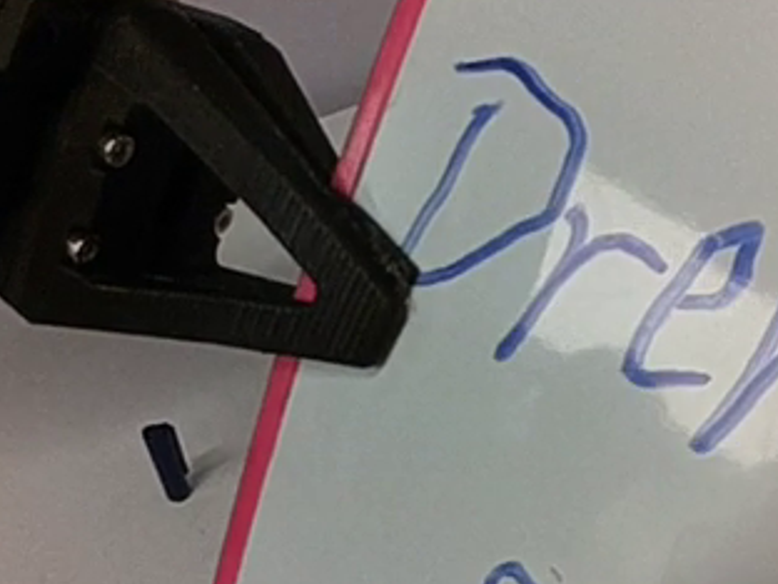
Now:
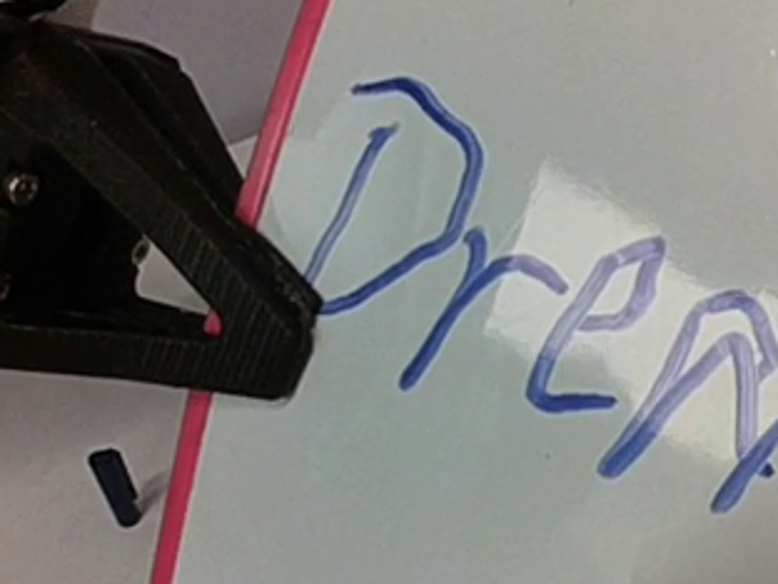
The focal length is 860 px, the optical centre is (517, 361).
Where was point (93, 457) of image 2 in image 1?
[146, 431]
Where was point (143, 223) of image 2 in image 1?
[241, 188]
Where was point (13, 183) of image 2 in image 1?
[109, 144]
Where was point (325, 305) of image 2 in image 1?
[421, 276]
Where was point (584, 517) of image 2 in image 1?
[673, 491]
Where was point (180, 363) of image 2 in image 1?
[272, 328]
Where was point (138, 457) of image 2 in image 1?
[191, 433]
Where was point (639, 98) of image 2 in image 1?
[741, 87]
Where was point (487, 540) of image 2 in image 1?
[575, 511]
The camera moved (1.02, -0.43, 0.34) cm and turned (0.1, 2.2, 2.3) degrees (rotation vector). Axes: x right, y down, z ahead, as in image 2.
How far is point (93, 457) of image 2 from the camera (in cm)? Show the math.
Match in image 1: (146, 431)
Lens distortion: too large to triangulate
Depth by eye ≈ 32.3 cm
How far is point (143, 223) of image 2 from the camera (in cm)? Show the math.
Match in image 1: (241, 188)
Lens distortion: too large to triangulate
Depth by eye ≈ 13.8 cm
